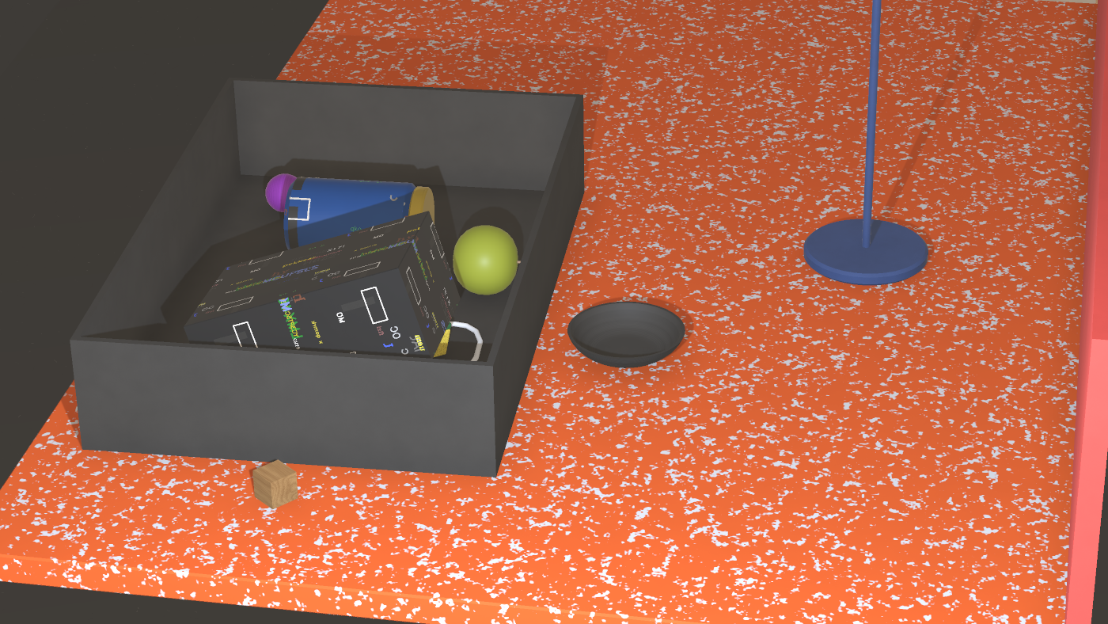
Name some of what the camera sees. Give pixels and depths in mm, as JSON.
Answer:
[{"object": "bowl", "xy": [626, 333], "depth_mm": 2836}, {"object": "block", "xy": [275, 484], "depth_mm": 2557}]

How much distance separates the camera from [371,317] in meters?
2.604

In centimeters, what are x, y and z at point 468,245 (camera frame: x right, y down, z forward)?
(-8.8, -6.9, 287.8)

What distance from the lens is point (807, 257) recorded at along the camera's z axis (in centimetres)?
296.3

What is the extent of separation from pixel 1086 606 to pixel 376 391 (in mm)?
685

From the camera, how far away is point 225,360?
8.500 feet

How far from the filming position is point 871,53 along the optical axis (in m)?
2.865

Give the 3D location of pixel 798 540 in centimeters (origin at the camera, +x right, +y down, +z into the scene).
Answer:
(22.0, 20.5, 251.0)

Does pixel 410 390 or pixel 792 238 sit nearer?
pixel 410 390

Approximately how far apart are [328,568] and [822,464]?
481 mm

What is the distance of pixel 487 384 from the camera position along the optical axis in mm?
2561

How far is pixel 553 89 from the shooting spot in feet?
11.070

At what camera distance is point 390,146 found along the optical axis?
312.8 cm

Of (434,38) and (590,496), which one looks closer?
(590,496)

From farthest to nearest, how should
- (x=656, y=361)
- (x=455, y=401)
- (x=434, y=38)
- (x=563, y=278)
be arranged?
(x=434, y=38), (x=563, y=278), (x=656, y=361), (x=455, y=401)

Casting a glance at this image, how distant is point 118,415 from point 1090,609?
0.929 metres

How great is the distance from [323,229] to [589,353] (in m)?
0.355

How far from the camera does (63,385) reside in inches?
168.80
